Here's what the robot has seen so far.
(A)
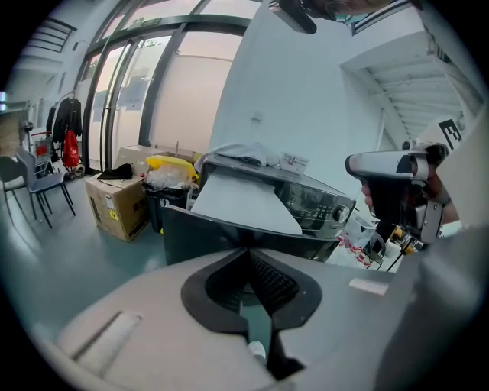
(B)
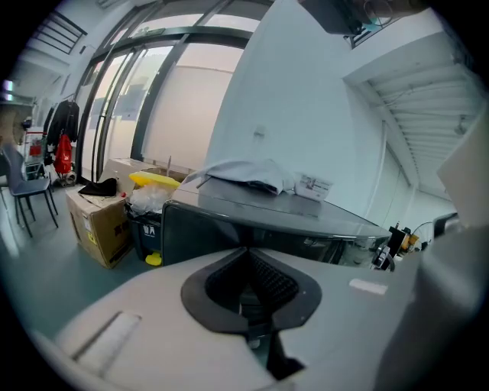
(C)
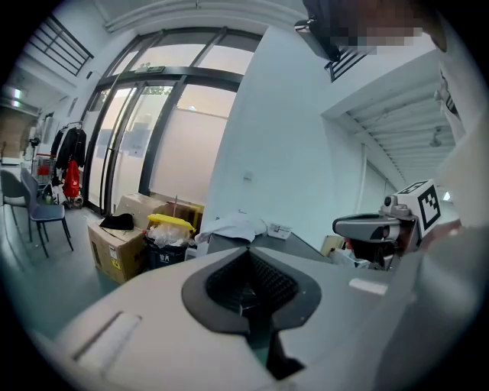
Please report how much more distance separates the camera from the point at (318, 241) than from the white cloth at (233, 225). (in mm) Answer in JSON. {"result_mm": 901}
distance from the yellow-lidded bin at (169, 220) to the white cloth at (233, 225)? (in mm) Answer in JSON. {"result_mm": 606}
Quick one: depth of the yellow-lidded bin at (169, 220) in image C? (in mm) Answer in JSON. {"result_mm": 803}
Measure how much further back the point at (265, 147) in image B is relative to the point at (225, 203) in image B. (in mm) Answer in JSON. {"result_mm": 788}
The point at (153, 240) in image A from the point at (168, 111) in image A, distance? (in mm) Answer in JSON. {"result_mm": 1436}
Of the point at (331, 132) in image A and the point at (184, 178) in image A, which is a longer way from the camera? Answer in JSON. {"result": "point at (331, 132) in image A"}
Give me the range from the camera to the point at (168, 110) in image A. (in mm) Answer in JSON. {"result_mm": 1061}
